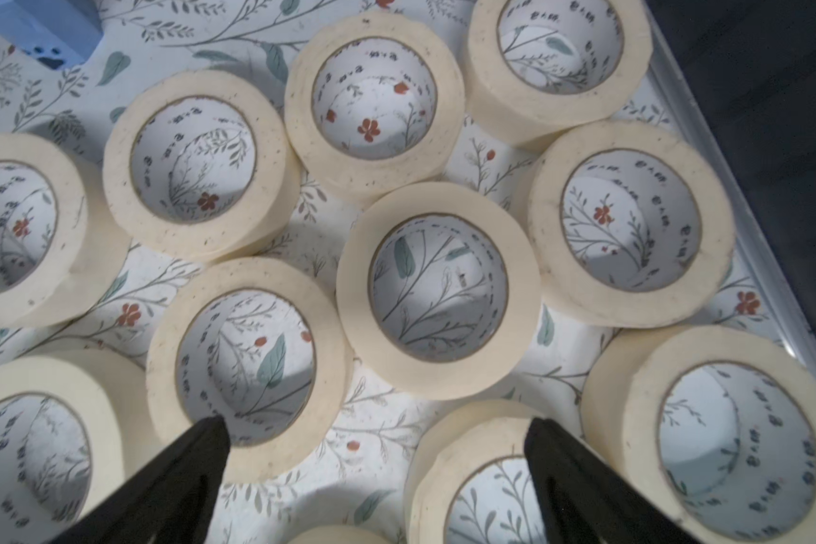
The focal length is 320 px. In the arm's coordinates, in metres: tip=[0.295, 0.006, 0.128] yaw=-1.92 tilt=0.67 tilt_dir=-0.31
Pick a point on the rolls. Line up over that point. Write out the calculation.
Rolls: at (437, 288)
Where the gripper would land: (389, 384)
Error right in the picture ≈ 0.033 m
Error up in the picture ≈ 0.053 m
Picture right, in the arm's axes = (cos(yaw), sin(yaw)) = (cos(-1.92), sin(-1.92)) = (-0.342, -0.940)
Picture up, in the arm's axes = (-sin(yaw), cos(yaw)) = (0.940, -0.342)
Move = error right × picture right + error up × picture up = 0.033 × (-0.342, -0.940) + 0.053 × (0.940, -0.342) = (0.039, -0.049) m
Target = tip + move = (0.295, 0.006) + (0.039, -0.049) = (0.334, -0.043) m
Length of the move = √(0.039² + (-0.049)²) = 0.063 m
Already lined up (within 0.02 m)? 0.063 ≥ 0.02, so no
